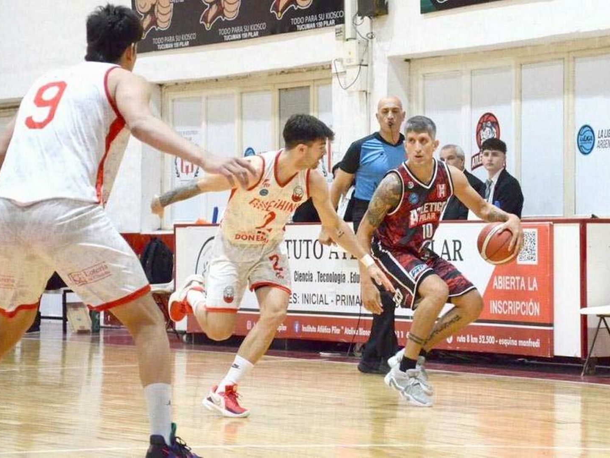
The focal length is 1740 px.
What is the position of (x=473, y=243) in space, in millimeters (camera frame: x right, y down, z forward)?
(1499, 130, 15516)

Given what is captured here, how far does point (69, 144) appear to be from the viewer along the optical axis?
6939mm

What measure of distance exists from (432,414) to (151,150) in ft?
46.7

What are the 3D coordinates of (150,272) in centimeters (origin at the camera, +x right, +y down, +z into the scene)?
(-190, 53, 2136)

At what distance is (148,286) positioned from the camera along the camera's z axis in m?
7.06

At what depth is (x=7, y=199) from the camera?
6.90m

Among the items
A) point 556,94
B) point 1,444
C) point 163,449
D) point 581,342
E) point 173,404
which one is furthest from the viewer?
point 556,94

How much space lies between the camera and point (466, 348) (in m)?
15.6

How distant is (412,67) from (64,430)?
36.6 feet

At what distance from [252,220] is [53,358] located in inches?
254

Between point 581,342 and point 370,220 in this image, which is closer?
point 370,220

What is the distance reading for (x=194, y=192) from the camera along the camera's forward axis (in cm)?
1077

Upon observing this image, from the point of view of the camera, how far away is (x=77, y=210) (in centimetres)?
685

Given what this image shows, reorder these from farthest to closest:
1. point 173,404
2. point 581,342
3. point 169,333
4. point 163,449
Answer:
point 169,333
point 581,342
point 173,404
point 163,449

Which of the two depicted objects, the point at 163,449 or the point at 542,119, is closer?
the point at 163,449

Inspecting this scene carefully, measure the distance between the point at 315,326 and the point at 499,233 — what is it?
5595 mm

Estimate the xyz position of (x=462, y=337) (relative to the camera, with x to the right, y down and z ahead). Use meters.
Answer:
(1.42, 0.98, 15.63)

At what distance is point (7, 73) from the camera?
27018 mm

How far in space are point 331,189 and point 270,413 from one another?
423cm

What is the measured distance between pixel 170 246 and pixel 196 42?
2768 millimetres

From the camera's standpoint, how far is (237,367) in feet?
34.9

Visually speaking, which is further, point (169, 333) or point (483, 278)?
point (169, 333)

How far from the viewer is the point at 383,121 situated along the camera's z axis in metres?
14.7
